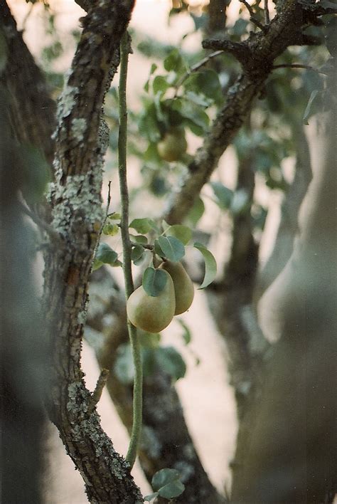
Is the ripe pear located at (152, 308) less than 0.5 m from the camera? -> no
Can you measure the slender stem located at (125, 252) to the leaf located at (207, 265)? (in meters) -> 0.108 m
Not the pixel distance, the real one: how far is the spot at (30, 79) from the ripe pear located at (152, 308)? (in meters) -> 0.366 m
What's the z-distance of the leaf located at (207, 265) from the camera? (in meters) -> 1.129 m
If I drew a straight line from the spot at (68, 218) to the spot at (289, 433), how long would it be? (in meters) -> 0.577 m
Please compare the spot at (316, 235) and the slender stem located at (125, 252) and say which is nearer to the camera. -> the slender stem located at (125, 252)
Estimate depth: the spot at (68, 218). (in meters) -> 1.031 m
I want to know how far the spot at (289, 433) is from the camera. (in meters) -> 1.392 m
